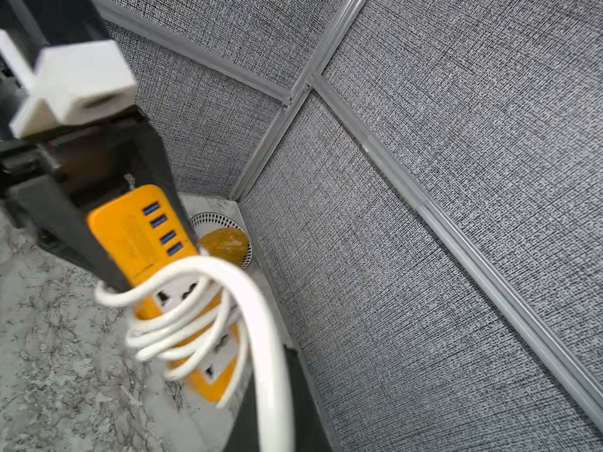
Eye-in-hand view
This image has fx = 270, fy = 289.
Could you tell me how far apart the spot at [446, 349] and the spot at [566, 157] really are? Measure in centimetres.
It comes to 34.8 centimeters.
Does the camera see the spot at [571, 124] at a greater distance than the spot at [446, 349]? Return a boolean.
False
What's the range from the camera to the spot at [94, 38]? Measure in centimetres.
The depth is 10.8 centimeters.
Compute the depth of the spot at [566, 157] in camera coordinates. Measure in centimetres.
Looks like 42.9 centimeters.
